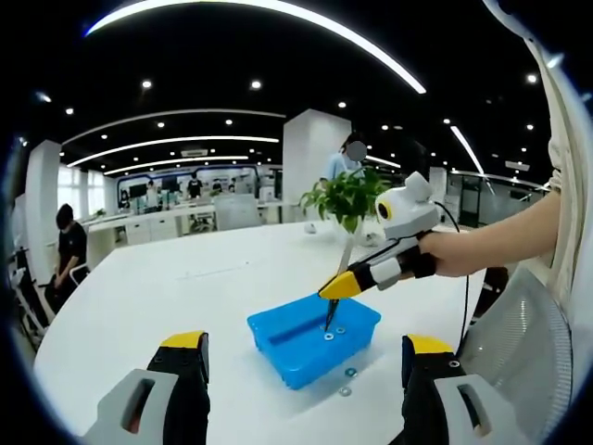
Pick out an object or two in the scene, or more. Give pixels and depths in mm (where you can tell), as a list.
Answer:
- blue container (283, 346): 270 mm
- tweezers (329, 314): 232 mm
- white table (140, 297)

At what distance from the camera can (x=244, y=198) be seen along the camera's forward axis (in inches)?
72.26

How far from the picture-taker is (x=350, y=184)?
758 mm

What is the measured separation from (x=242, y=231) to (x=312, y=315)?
85.9cm

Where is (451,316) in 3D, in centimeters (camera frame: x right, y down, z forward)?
(30.3, 15.8, 30.8)

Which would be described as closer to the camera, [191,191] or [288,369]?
[288,369]

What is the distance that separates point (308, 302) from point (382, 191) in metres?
0.62

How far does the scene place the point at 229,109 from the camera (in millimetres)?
3052

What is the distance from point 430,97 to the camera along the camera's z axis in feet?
6.80

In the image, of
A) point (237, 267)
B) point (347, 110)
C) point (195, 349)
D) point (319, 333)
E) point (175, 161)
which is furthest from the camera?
point (175, 161)

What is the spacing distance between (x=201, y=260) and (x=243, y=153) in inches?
205.10

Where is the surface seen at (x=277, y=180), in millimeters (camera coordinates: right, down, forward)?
(-777, -1577, 4837)

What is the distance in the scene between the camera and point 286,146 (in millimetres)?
3799

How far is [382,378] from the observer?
0.664 feet

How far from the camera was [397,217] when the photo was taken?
223 mm

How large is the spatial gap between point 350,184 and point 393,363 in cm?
66.4

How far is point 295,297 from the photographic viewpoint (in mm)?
424

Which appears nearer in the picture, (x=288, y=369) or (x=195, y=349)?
(x=195, y=349)
